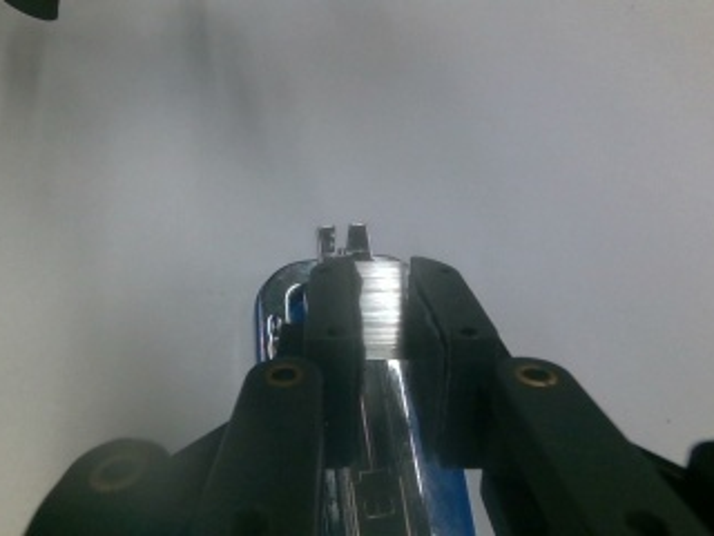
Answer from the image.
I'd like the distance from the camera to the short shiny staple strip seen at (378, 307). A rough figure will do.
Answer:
0.10 m
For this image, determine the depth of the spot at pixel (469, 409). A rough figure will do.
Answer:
0.08 m
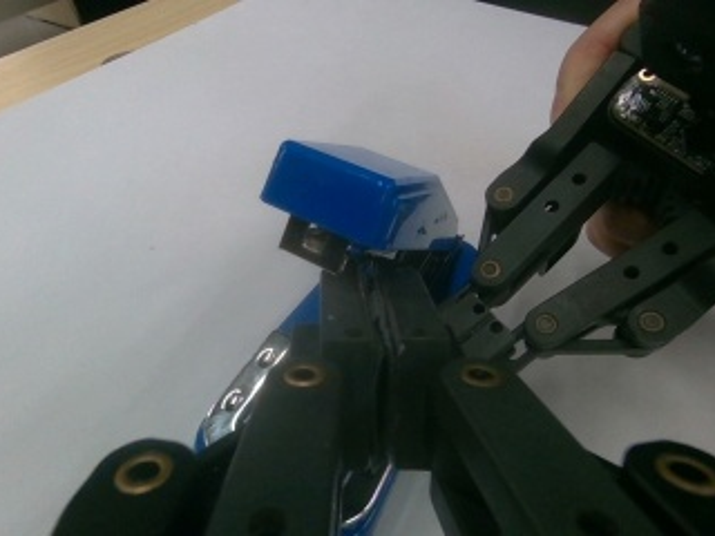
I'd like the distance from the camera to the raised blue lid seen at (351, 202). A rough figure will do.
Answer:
0.09 m
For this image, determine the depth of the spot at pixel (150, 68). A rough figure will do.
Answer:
0.31 m
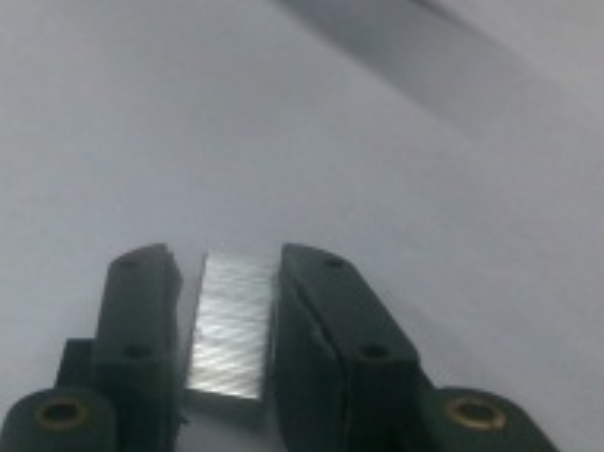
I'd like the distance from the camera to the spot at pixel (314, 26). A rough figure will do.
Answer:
0.16 m
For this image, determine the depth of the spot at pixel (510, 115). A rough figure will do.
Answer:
0.15 m
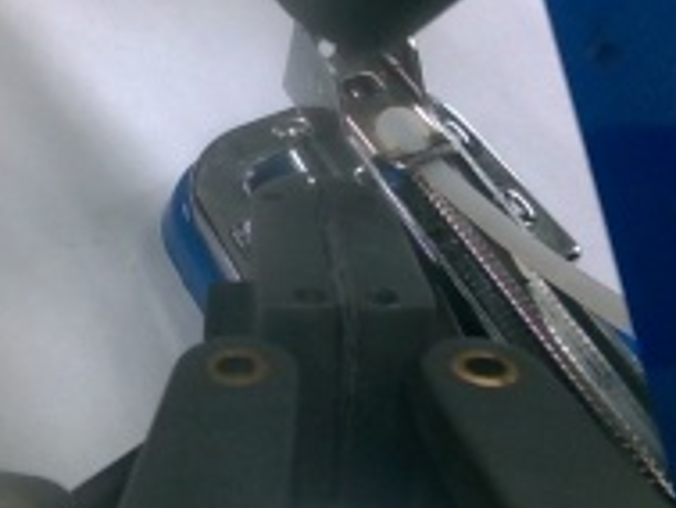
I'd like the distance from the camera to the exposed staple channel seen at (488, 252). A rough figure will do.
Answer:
0.10 m
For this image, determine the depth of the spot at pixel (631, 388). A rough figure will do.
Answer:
0.09 m
